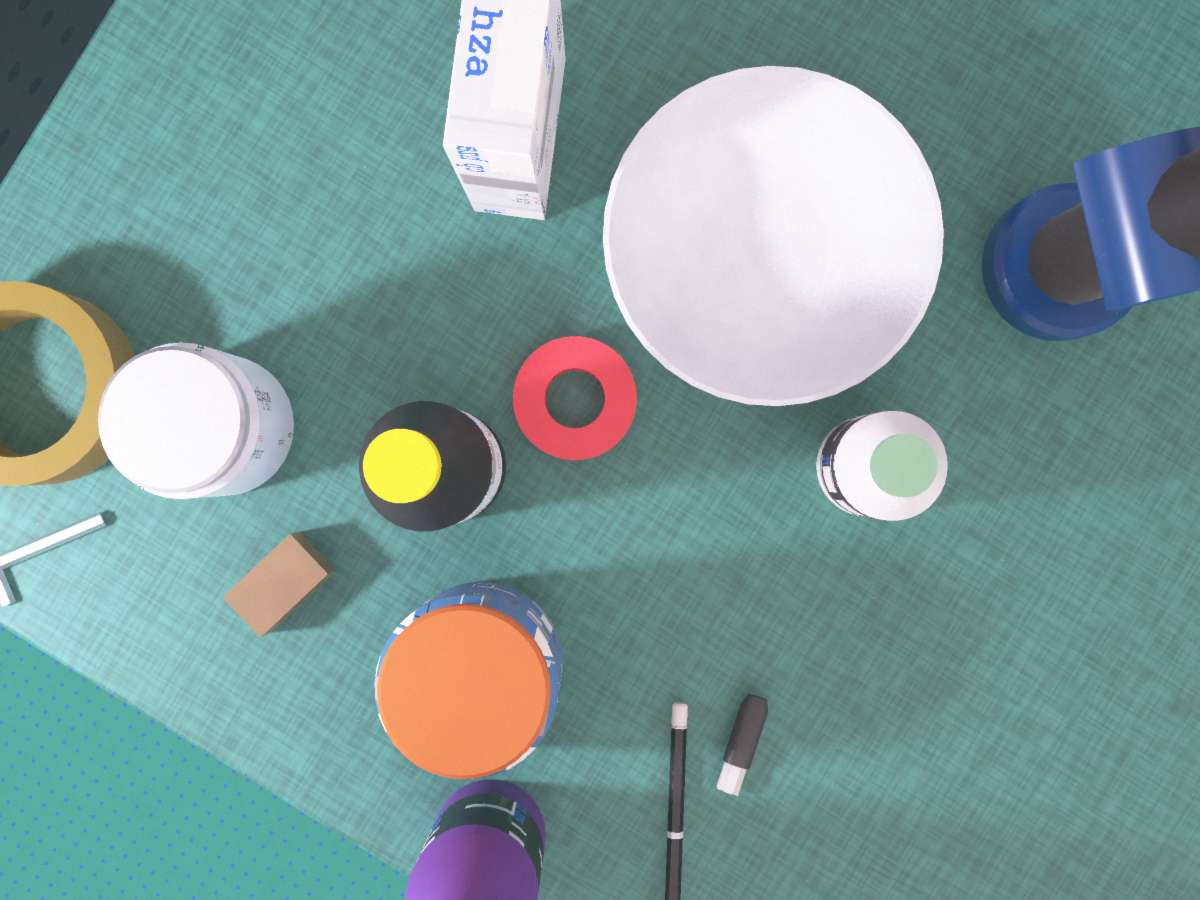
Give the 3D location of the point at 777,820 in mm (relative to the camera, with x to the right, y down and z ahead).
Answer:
(96, 200, 906)

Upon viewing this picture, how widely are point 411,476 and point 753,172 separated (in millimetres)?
320

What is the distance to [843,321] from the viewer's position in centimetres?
89.5

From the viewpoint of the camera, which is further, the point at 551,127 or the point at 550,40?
the point at 551,127

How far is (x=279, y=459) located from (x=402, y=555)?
84 millimetres

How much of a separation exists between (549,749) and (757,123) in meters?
0.353

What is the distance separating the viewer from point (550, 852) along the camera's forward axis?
906 mm

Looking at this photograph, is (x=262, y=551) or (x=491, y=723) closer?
(x=491, y=723)

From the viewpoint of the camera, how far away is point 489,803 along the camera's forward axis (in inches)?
33.15

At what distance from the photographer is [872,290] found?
35.11 inches

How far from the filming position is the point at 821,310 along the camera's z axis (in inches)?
35.57

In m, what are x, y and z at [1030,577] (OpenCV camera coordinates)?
(0.233, 0.069, 0.908)

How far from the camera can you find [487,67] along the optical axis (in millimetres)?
724

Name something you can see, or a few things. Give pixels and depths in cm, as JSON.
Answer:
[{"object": "bottle", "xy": [882, 465], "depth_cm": 79.1}, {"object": "box", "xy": [506, 103], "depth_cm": 72.4}]

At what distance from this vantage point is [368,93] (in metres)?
0.910

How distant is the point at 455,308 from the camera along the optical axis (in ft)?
2.983

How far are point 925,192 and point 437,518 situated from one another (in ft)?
1.010
